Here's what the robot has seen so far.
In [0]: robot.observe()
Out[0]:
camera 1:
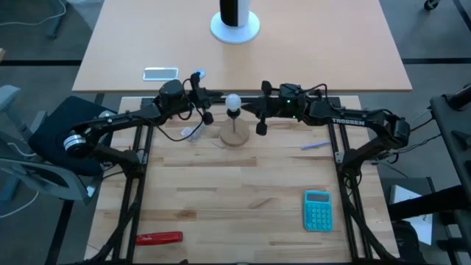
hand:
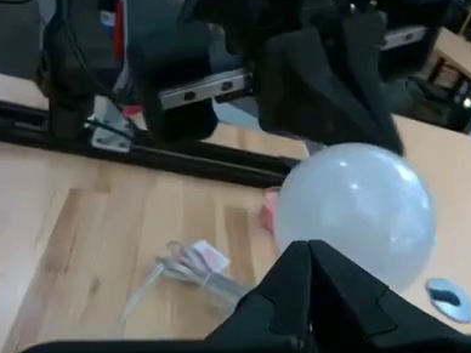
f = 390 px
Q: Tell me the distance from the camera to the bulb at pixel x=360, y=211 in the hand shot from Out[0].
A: Around 5.0 inches.
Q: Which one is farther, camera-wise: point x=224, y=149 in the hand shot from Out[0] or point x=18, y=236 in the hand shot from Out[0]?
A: Point x=224, y=149 in the hand shot from Out[0] is further away.
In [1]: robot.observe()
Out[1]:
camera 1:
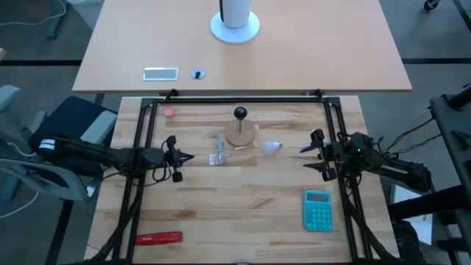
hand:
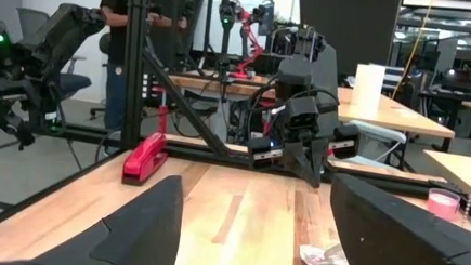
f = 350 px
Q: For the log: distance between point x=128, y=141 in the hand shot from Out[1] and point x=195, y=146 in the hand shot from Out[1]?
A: 6.1 inches
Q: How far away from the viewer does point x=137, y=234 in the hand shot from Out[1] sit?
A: About 2.7 inches from the camera.
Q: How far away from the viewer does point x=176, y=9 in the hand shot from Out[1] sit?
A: Roughly 87.3 inches from the viewpoint.
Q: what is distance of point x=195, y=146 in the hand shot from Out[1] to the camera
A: I'd estimate 33.5 inches.
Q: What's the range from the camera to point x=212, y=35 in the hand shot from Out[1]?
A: It's roughly 98.8 inches from the lens.
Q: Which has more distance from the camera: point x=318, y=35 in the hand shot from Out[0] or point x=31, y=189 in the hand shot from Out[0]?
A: Point x=31, y=189 in the hand shot from Out[0] is further.
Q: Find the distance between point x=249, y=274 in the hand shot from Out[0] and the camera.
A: Looks like 19.0 inches.
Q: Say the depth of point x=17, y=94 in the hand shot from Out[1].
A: Roughly 26.6 inches.
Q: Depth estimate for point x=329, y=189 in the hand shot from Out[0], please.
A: I'd say 5.2 inches.
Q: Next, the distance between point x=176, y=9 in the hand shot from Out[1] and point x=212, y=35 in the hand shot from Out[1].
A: About 14.7 inches apart.
